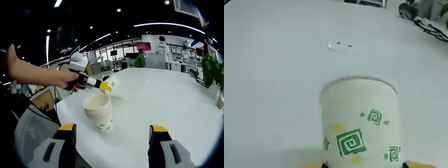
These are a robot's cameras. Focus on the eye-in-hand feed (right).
Which is the far one, the paper cup near (359, 137) or the white table near (246, 100)?
Answer:
the white table
Which is the far one, the spot at pixel (424, 69) or the spot at pixel (429, 35)?
Answer:
the spot at pixel (429, 35)
Which is the far one, the spot at pixel (378, 6) or the spot at pixel (268, 2)?
Answer:
the spot at pixel (378, 6)
Which is the far one, the spot at pixel (252, 148) or the spot at pixel (238, 103)?
Answer:
the spot at pixel (238, 103)
Determine the distance from the paper cup near (359, 137) to the white table near (246, 100). Report lengths in centimetres.
Answer:
23 cm
